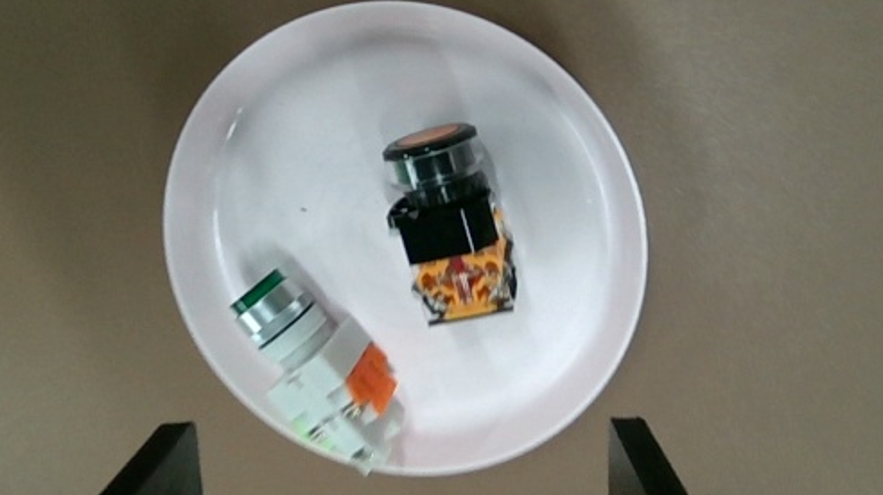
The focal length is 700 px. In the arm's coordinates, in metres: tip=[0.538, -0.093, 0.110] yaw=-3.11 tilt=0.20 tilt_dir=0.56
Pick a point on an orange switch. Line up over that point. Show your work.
Orange switch: at (449, 223)
Going straight down, the gripper lands at: (459, 292)
Offset right in the image ≈ -0.002 m
Offset up in the image ≈ 0.026 m
Image right, in the arm's axes = (cos(yaw), sin(yaw)) = (cos(-3.11), sin(-3.11)) = (-1.000, -0.032)
Image up, in the arm's axes = (-sin(yaw), cos(yaw)) = (0.032, -1.000)
Move = offset right * image right + offset up * image up = -0.002 * (-1.000, -0.032) + 0.026 * (0.032, -1.000) = (0.003, -0.026) m
Target = tip + move = (0.538, -0.093) + (0.003, -0.026) = (0.541, -0.119) m
Length of the move = sqrt(0.003^2 + (-0.026)^2) = 0.026 m
Lined up already (within 0.02 m)? 0.026 >= 0.02, so no
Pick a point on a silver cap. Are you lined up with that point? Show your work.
Silver cap: at (316, 364)
Going straight down, the gripper lands at: (459, 292)
Offset right in the image ≈ -0.053 m
Offset up in the image ≈ -0.030 m
Image right, in the arm's axes = (cos(yaw), sin(yaw)) = (cos(-3.11), sin(-3.11)) = (-1.000, -0.032)
Image up, in the arm's axes = (-sin(yaw), cos(yaw)) = (0.032, -1.000)
Move = offset right * image right + offset up * image up = -0.053 * (-1.000, -0.032) + (-0.030) * (0.032, -1.000) = (0.052, 0.032) m
Target = tip + move = (0.538, -0.093) + (0.052, 0.032) = (0.590, -0.061) m
Length of the move = sqrt(0.052^2 + 0.032^2) = 0.061 m
Lined up (within 0.02 m)? 0.061 >= 0.02, so no
